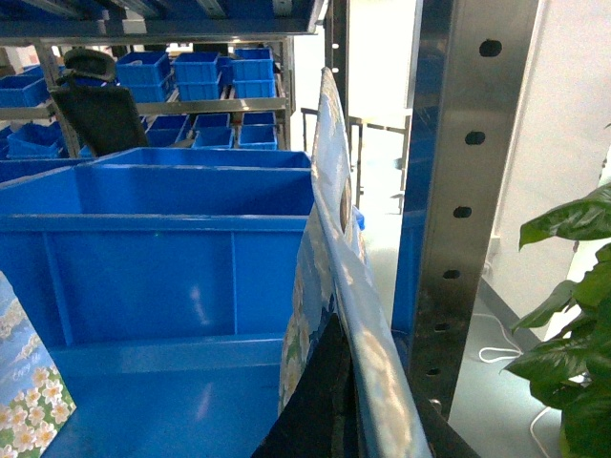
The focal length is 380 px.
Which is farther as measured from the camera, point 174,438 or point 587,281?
point 587,281

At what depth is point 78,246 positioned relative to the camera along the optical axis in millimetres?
399

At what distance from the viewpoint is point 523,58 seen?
0.217 meters

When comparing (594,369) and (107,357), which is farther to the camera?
(594,369)

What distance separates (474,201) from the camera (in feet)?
0.837

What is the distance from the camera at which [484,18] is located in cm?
20.6

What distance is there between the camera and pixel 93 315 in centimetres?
43.1

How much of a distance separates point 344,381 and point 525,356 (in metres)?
1.155

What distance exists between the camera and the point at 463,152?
240 millimetres

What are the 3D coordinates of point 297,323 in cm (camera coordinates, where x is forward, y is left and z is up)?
(14.8, 0.7, -3.3)

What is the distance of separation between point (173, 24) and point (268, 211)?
502mm

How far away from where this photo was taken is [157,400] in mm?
394

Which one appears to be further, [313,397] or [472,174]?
[472,174]

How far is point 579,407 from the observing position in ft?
3.037

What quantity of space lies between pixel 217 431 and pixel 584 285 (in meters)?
0.923

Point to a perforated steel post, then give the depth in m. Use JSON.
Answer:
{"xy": [458, 191], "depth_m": 0.252}

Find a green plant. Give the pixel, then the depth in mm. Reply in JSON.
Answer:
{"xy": [572, 323], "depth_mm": 951}

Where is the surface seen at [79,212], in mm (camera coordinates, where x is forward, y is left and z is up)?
(703, 435, 47)

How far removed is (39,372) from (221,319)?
17.7cm
